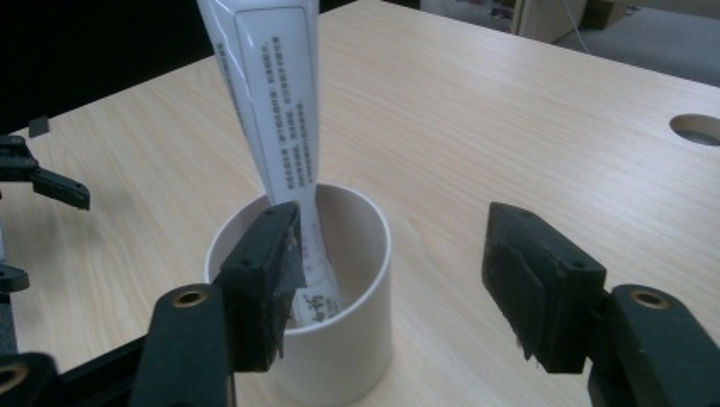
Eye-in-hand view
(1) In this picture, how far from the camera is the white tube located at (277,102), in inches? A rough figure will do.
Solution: Close to 5 in.
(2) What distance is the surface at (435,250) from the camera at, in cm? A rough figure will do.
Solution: About 26 cm.
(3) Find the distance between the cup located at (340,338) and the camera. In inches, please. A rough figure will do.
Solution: Looks like 5 in.
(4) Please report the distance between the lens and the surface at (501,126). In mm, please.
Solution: Somewhere near 356 mm.
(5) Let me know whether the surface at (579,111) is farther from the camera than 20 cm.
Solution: Yes.
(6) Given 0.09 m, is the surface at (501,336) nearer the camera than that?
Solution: No.
